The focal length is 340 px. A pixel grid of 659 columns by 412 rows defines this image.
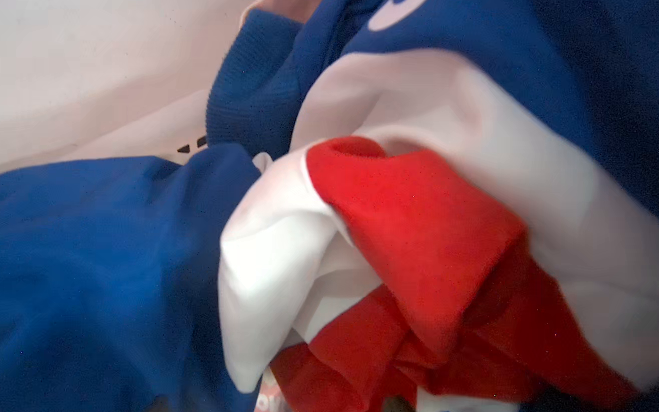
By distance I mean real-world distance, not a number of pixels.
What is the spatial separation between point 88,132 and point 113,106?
2.5cm

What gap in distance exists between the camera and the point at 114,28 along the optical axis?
0.235m

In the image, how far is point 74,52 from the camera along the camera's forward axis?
0.219m

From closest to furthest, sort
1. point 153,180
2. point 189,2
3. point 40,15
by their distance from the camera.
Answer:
point 153,180 < point 40,15 < point 189,2

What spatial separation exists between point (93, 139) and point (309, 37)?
0.560 ft

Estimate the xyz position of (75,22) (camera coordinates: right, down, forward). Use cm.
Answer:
(-18.4, -12.5, 22.4)

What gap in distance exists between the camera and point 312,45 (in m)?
0.142

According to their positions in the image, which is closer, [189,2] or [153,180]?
[153,180]

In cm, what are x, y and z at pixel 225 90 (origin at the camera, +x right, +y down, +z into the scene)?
(-4.7, -4.8, 14.7)

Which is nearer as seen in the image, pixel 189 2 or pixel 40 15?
pixel 40 15

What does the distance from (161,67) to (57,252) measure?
207 mm

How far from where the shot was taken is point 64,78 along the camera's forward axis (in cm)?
21.3

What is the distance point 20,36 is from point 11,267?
0.738 ft

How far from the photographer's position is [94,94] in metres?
0.219

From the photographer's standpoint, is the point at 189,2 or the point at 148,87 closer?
the point at 148,87

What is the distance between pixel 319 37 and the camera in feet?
0.466

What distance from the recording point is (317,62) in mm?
142

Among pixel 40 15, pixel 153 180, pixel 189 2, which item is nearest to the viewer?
pixel 153 180

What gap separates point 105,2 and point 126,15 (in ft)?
0.055

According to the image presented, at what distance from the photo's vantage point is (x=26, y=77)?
0.663 ft

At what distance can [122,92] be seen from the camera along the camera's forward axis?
22.7 centimetres

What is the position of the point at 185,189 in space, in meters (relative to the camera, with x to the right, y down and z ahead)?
(-0.049, -0.005, 0.108)

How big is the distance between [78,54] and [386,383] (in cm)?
27.5
